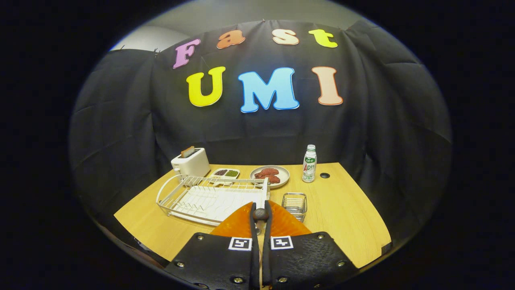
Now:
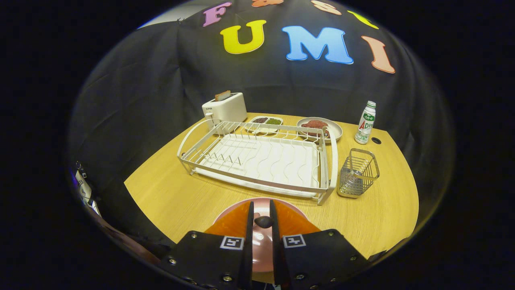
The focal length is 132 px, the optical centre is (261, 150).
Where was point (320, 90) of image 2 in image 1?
[270, 138]
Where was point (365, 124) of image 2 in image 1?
[308, 166]
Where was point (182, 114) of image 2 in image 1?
[155, 161]
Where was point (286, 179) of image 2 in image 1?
hidden
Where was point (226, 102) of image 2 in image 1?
[190, 159]
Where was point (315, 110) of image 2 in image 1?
[268, 157]
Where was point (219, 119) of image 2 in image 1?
[186, 174]
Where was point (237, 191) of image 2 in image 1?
[203, 227]
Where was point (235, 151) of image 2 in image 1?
[200, 200]
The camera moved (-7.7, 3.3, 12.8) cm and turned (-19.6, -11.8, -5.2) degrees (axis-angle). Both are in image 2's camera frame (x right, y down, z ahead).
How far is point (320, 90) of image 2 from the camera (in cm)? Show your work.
In image 1: (270, 138)
Lens distortion: too large to triangulate
Estimated depth ≈ 56.8 cm
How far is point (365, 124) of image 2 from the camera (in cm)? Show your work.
In image 1: (308, 166)
Lens distortion: too large to triangulate
Estimated depth ≈ 37.8 cm
